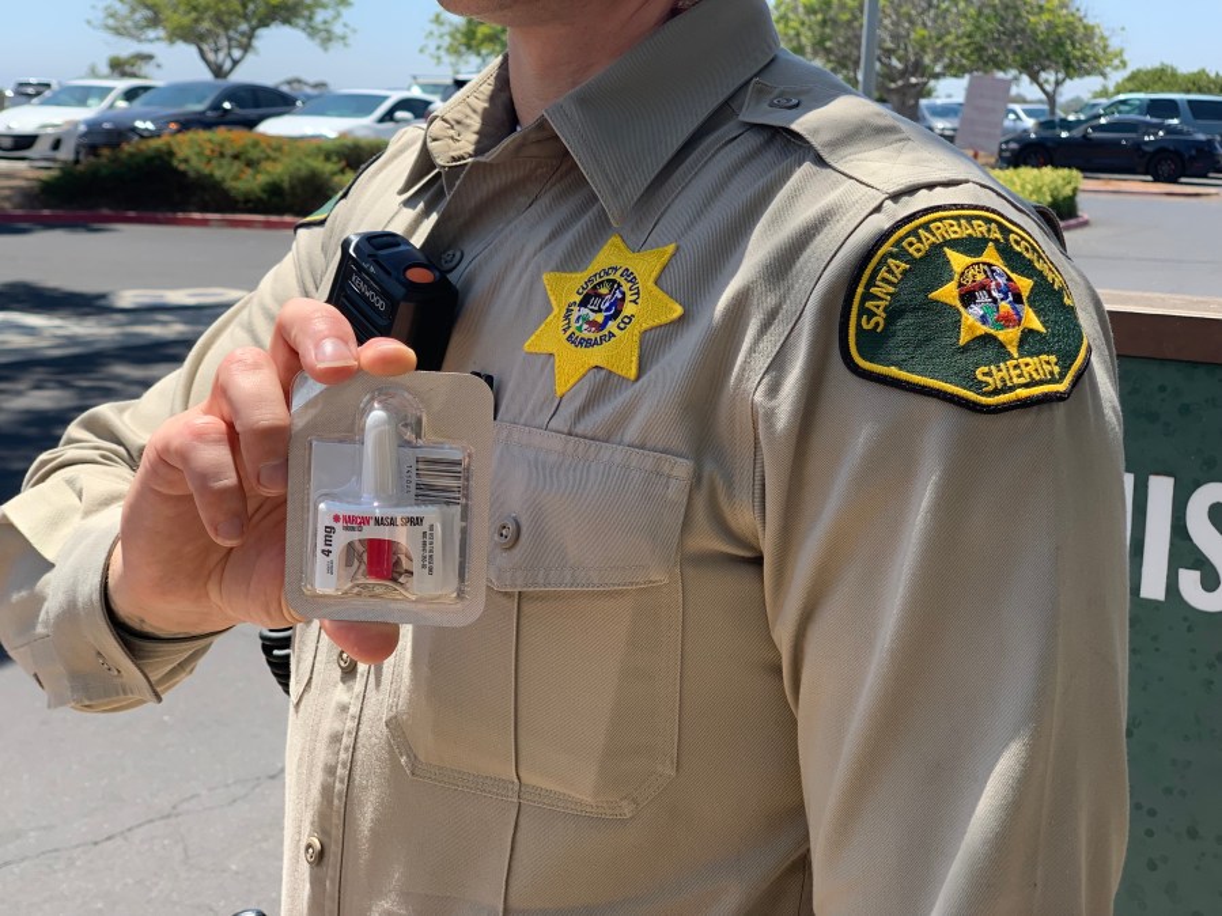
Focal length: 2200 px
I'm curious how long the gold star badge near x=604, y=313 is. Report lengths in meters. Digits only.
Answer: 0.07
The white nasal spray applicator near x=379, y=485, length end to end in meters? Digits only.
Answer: 0.07
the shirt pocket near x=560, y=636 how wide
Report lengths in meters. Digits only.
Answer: 0.16
